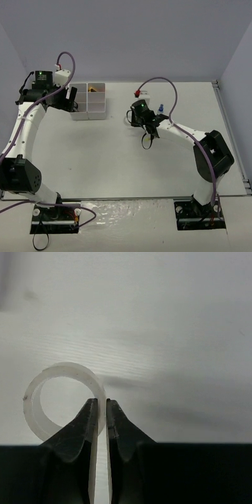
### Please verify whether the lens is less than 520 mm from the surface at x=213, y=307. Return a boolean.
True

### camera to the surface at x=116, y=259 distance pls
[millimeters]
260 mm

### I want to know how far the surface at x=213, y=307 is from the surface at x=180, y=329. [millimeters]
37 mm

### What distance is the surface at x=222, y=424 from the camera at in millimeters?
244 mm

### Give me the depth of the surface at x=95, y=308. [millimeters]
261 mm

